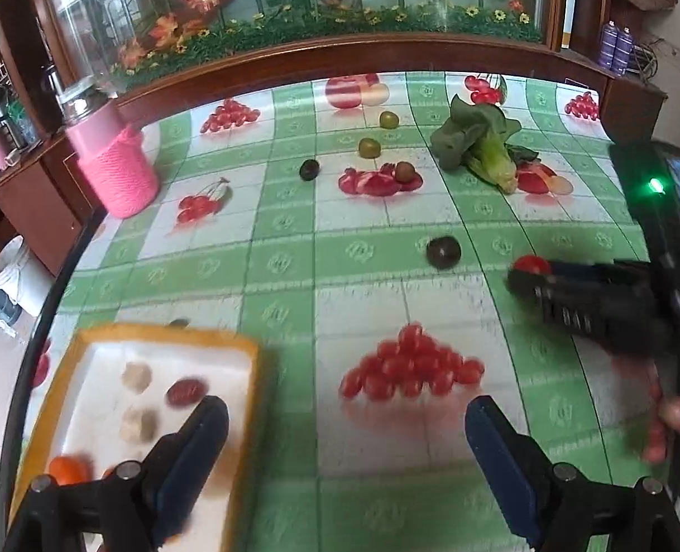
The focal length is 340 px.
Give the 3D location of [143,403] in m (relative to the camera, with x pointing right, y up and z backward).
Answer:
(-0.148, -0.092, -0.214)

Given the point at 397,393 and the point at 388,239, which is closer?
the point at 397,393

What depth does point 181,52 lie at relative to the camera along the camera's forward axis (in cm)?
90.9

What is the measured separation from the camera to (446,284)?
0.839 ft

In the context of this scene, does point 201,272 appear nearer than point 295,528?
No

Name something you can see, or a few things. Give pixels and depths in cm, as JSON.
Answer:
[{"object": "bench", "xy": [295, 268], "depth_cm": 28.2}]

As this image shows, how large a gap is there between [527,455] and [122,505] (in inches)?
4.07

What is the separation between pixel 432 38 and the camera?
3.003 ft

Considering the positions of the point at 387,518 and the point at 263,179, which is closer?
the point at 387,518

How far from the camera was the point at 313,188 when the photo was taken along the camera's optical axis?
352 mm

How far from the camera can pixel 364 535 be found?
5.96 inches

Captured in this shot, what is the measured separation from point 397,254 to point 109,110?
347mm

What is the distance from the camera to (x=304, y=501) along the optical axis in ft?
0.549

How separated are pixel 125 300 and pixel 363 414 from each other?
246 mm

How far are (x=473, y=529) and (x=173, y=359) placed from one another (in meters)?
0.235

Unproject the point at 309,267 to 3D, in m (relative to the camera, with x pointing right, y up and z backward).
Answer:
(-0.025, 0.007, -0.280)

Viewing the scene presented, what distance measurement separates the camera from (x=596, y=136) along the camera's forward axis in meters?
0.410

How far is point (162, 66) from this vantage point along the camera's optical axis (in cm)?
92.6
